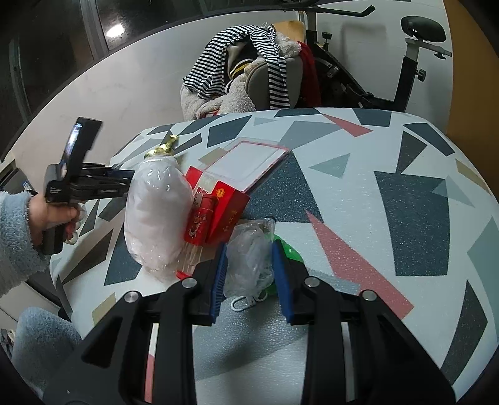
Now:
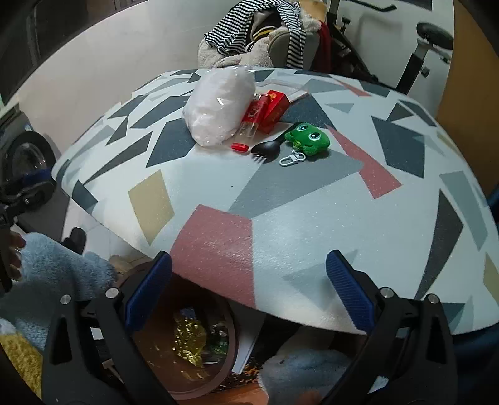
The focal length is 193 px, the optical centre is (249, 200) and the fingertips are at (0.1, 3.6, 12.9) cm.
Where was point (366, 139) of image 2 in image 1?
[366, 228]
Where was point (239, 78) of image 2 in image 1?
[156, 193]
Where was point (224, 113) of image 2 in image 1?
[153, 241]
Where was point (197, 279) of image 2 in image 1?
out of view
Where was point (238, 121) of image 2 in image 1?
[177, 241]
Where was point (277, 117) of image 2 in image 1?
[232, 223]
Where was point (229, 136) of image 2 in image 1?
[172, 259]
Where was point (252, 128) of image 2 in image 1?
[195, 252]
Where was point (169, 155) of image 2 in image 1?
[122, 274]
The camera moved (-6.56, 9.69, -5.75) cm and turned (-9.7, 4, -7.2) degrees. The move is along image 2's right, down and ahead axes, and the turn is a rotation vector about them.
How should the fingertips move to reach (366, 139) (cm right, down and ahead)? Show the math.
Same point in image 1: (366, 228)
Lens distortion: too large to triangulate
Estimated depth ≈ 22.3 cm
Right of the camera ≈ 16.2 cm
Down from the camera ≈ -8.5 cm
Offset = (right, down, depth) - fingertips = (16.2, -8.5, 22.3) - (0.1, 3.6, 12.9) = (16.1, -12.1, 9.4) cm
Between the fingers? no
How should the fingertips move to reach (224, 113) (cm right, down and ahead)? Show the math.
Same point in image 1: (153, 241)
Lens distortion: too large to triangulate
Estimated depth ≈ 20.0 cm
Right of the camera ≈ -2.8 cm
Down from the camera ≈ -9.7 cm
Offset = (right, down, depth) - fingertips = (-2.8, -9.7, 20.0) - (0.1, 3.6, 12.9) = (-2.9, -13.3, 7.1) cm
Between the fingers? no
